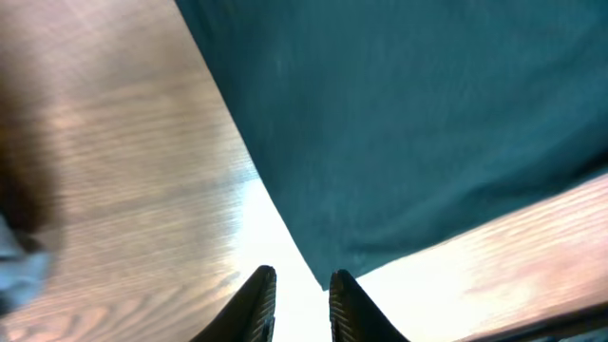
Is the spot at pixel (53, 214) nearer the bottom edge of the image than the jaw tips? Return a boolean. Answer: False.
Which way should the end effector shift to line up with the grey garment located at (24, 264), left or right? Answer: I'd say left.
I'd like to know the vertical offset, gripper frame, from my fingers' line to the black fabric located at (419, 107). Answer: That's 1.6 centimeters up, gripper frame.
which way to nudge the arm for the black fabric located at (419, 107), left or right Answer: For the black fabric located at (419, 107), it's right.
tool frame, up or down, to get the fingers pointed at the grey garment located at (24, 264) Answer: The gripper should go down.
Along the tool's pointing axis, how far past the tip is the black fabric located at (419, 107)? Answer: 14.9 centimeters ahead.
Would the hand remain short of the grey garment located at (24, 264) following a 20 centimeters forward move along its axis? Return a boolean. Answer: False
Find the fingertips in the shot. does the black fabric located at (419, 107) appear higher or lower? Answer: The black fabric located at (419, 107) is higher in the shot.
